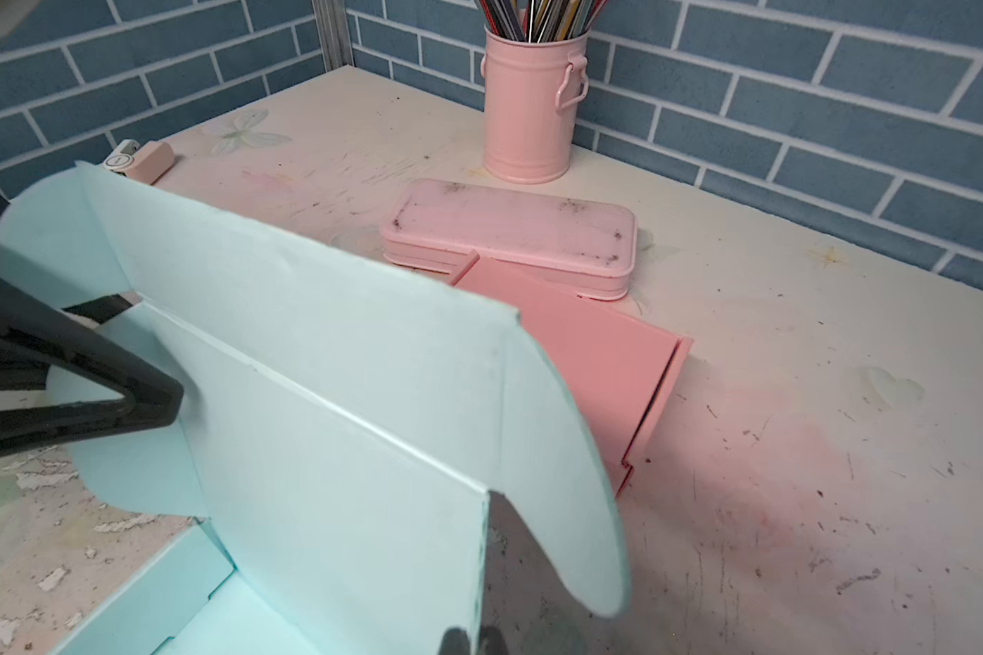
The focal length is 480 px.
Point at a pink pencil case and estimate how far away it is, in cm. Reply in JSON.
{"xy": [570, 240], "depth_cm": 37.1}
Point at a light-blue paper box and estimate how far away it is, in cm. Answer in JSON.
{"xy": [378, 401], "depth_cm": 10.8}
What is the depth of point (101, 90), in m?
0.544
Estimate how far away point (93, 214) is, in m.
0.144
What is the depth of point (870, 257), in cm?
40.9
